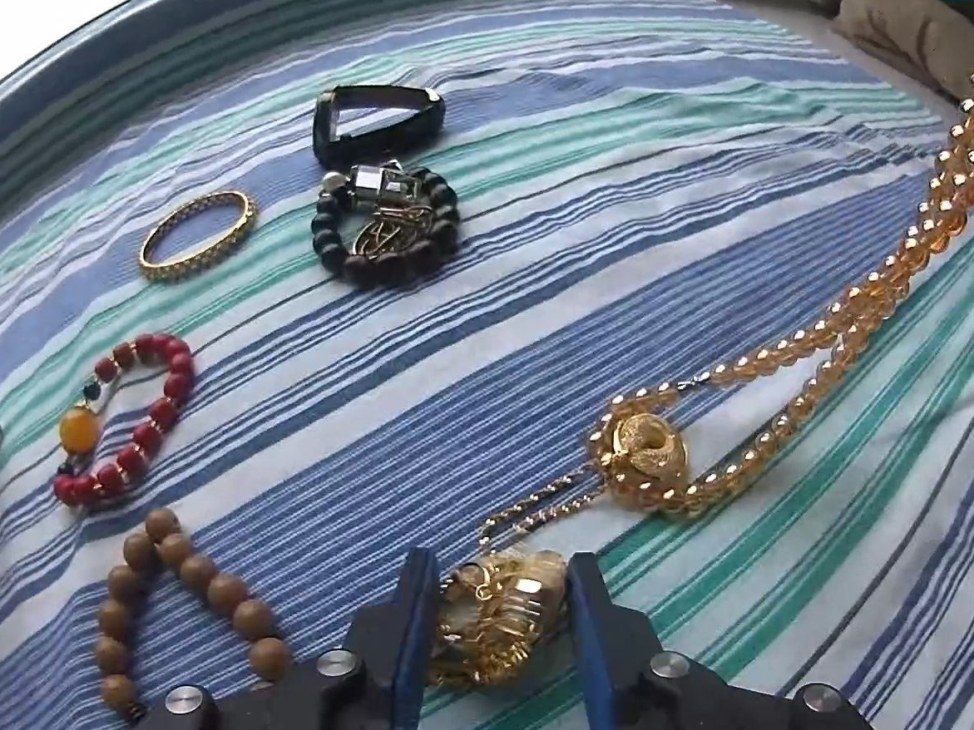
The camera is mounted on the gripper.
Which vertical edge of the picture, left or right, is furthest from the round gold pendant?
left

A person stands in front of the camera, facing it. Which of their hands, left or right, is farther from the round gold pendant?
right

